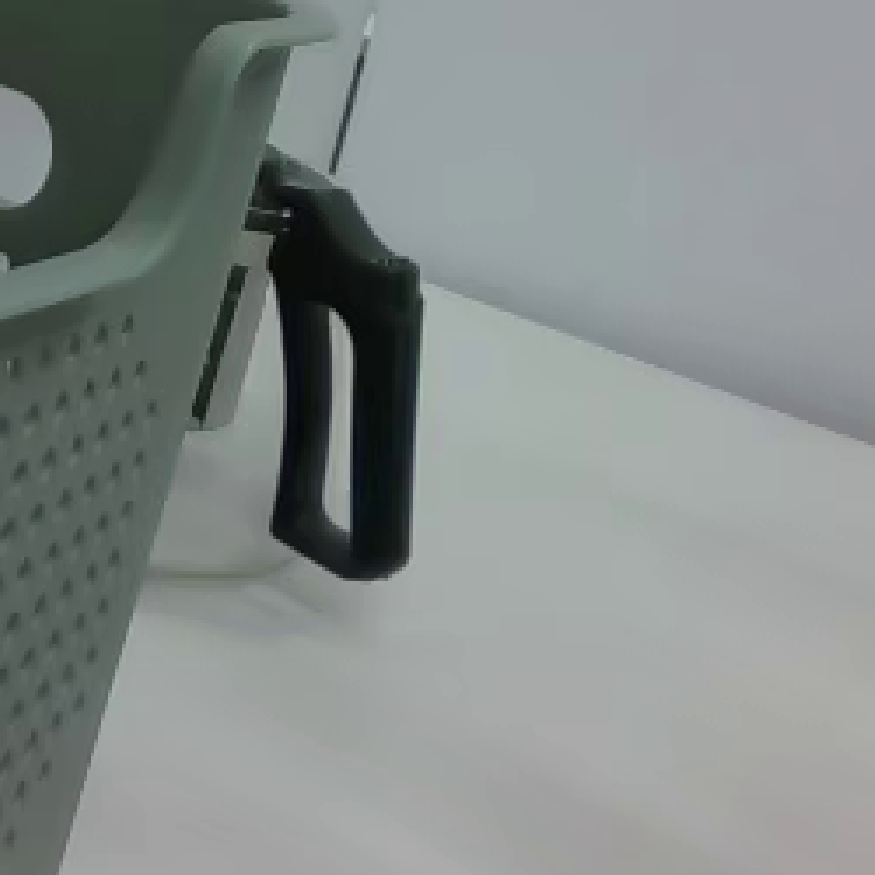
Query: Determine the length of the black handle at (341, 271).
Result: I'd put the black handle at (341, 271) at 11.1 centimetres.
